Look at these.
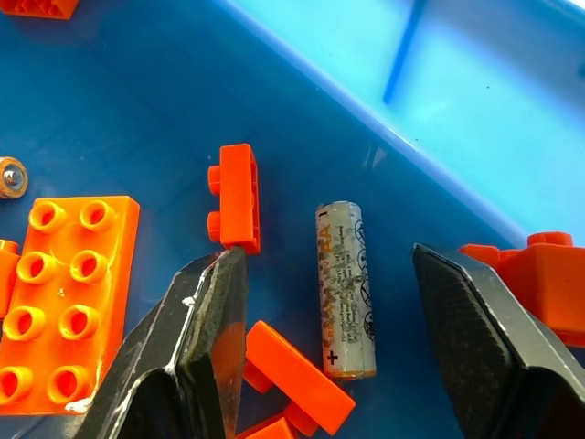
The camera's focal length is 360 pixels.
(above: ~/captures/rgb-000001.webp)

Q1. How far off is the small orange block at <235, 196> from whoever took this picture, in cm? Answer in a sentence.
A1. The estimated depth of the small orange block at <235, 196> from the camera is 10.3 centimeters.

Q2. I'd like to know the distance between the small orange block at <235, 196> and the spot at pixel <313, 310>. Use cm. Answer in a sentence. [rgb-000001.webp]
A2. The 3D distance between the small orange block at <235, 196> and the spot at pixel <313, 310> comes to 4.0 centimeters.

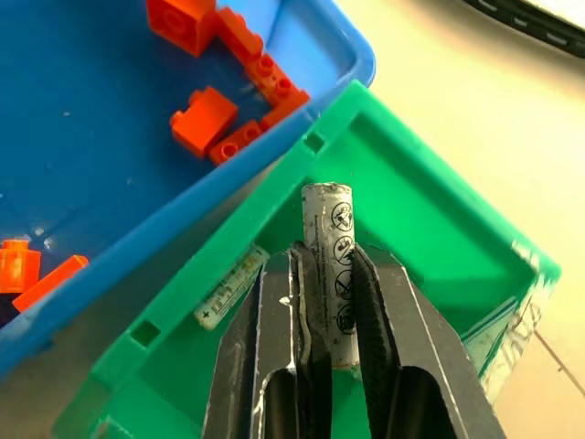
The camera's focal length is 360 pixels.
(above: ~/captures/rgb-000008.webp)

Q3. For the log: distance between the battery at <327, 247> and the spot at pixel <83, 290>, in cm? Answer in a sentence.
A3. The distance of the battery at <327, 247> from the spot at pixel <83, 290> is about 8.5 centimeters.

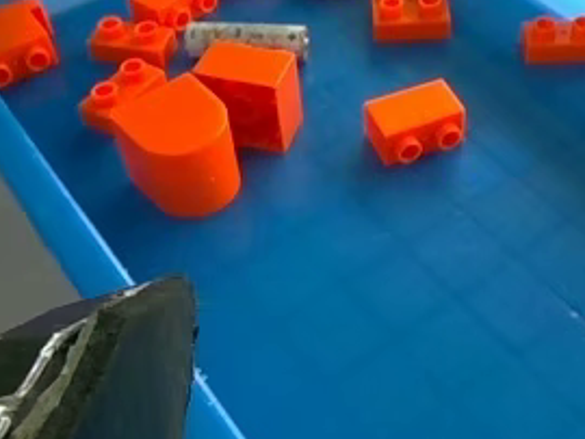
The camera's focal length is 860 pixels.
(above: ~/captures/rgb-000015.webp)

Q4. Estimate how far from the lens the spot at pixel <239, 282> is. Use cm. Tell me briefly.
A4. The depth of the spot at pixel <239, 282> is 26.7 centimeters.

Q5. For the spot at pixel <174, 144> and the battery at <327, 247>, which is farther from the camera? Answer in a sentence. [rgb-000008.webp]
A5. As for the spot at pixel <174, 144> and the battery at <327, 247>, the farther away is the spot at pixel <174, 144>.

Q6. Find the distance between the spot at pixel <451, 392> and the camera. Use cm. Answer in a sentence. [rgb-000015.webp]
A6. From where the picture was taken, the spot at pixel <451, 392> is about 23.4 centimeters away.

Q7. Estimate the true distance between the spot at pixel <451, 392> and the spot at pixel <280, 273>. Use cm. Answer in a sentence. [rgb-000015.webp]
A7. The segment joining the spot at pixel <451, 392> and the spot at pixel <280, 273> has a length of 6.6 centimeters.

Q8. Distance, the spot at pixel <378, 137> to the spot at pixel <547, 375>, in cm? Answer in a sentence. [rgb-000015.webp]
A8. Going straight from the spot at pixel <378, 137> to the spot at pixel <547, 375> covers 10.0 centimeters.

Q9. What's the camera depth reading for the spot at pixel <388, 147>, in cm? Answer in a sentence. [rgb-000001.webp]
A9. By my estimate, the spot at pixel <388, 147> is 11.9 centimeters from the camera.

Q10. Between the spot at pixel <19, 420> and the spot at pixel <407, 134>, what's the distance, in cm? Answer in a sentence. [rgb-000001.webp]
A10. The Euclidean distance from the spot at pixel <19, 420> to the spot at pixel <407, 134> measures 14.4 centimeters.

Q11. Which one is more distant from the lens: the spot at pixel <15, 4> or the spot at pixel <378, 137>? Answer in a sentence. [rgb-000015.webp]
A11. Between the spot at pixel <15, 4> and the spot at pixel <378, 137>, the greater distance from the camera belongs to the spot at pixel <15, 4>.

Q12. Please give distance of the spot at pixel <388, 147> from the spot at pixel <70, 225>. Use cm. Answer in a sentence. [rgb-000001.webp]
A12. A string stretched from the spot at pixel <388, 147> to the spot at pixel <70, 225> would measure 10.2 centimeters.

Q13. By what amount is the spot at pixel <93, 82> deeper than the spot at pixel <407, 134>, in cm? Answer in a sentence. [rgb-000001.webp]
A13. The additional distance from the camera to the spot at pixel <93, 82>, beyond the spot at pixel <407, 134>, is 2.1 centimeters.

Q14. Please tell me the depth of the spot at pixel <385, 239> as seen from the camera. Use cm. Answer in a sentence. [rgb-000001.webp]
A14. Looking through the camera, the spot at pixel <385, 239> is about 11.2 centimeters away.

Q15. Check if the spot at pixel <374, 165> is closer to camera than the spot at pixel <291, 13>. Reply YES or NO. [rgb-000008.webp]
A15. YES

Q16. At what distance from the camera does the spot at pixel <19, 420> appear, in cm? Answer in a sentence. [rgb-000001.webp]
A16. Seen from the camera, the spot at pixel <19, 420> lies at a depth of 10.0 centimeters.

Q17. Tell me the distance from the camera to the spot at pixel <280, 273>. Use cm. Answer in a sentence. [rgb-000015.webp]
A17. Looking through the camera, the spot at pixel <280, 273> is about 26.7 centimeters away.

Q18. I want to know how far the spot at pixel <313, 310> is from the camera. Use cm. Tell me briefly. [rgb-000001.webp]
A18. The depth of the spot at pixel <313, 310> is 10.6 centimeters.

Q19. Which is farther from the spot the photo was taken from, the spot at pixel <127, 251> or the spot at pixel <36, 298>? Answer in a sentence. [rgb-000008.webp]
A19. Out of the spot at pixel <127, 251> and the spot at pixel <36, 298>, the one further from the camera is the spot at pixel <36, 298>.

